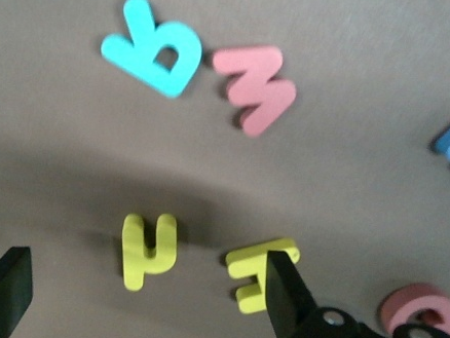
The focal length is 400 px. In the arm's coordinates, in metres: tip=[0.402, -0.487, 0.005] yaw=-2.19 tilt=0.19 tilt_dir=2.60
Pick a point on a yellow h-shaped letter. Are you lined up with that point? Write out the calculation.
Yellow h-shaped letter: at (134, 253)
Where the gripper would land: (150, 258)
Offset right in the picture ≈ -0.007 m
Offset up in the picture ≈ 0.003 m
Picture right, in the arm's axes = (cos(yaw), sin(yaw)) = (cos(-2.19), sin(-2.19)) = (-0.580, -0.814)
Picture up, in the arm's axes = (-sin(yaw), cos(yaw)) = (0.814, -0.580)
Move = offset right × picture right + offset up × picture up = -0.007 × (-0.580, -0.814) + 0.003 × (0.814, -0.580) = (0.007, 0.004) m
Goal = tip + move = (0.402, -0.487) + (0.007, 0.004) = (0.409, -0.483) m
Length of the move = √(0.007² + 0.004²) = 0.008 m
Lined up (within 0.02 m)? 0.008 < 0.02, so yes
